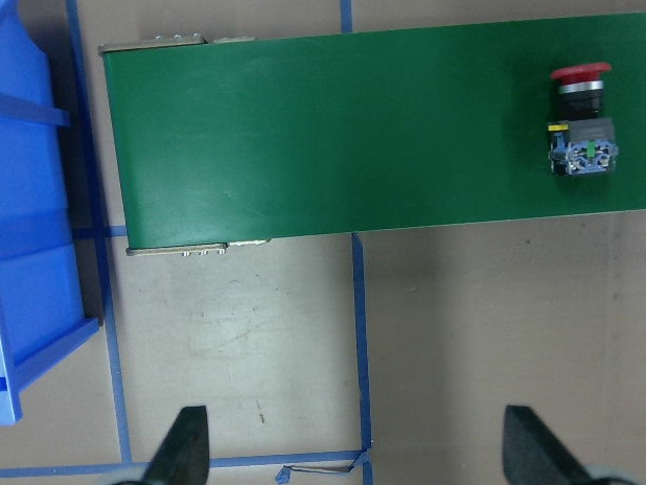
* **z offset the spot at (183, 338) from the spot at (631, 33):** 0.102 metres
